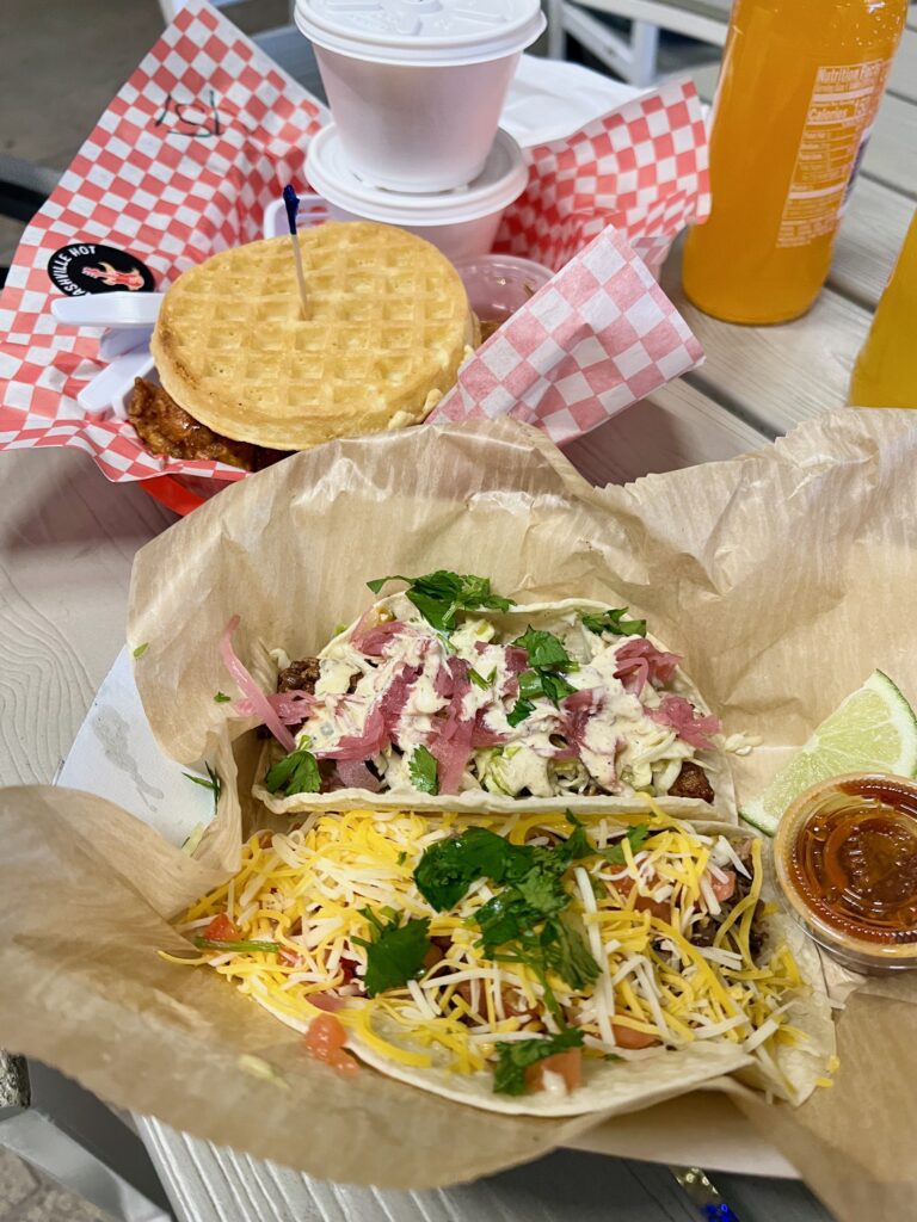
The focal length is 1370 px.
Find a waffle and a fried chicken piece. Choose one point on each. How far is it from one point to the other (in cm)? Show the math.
Waffle: at (318, 353), depth: about 48.4 cm
Fried chicken piece: at (186, 431), depth: about 47.3 cm
Offset across the image: about 5.3 cm
Depth offset = 48.4 - 47.3 = 1.1 cm
Straight-line distance = sqrt(offset across the image^2 + depth offset^2) = sqrt(5.3^2 + 1.1^2) = 5.4 cm
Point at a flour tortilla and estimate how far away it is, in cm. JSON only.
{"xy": [648, 1067], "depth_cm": 33.6}
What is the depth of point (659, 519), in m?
0.42
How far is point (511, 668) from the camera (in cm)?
40.3
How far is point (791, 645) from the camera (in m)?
0.43
